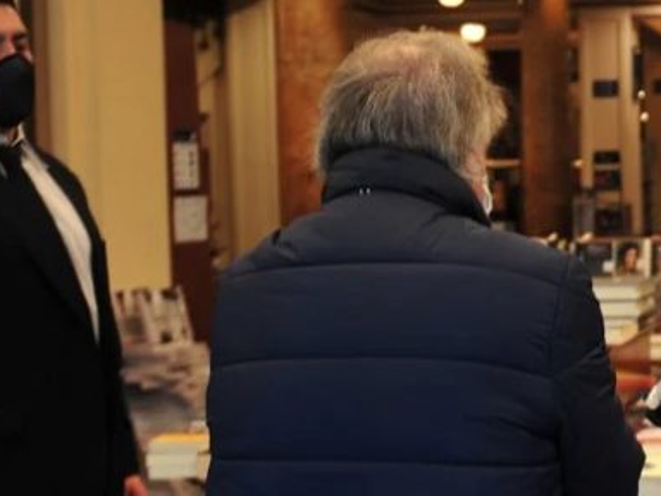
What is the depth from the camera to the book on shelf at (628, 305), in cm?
465.2
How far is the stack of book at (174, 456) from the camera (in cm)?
385.4
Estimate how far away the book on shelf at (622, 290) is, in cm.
465.6
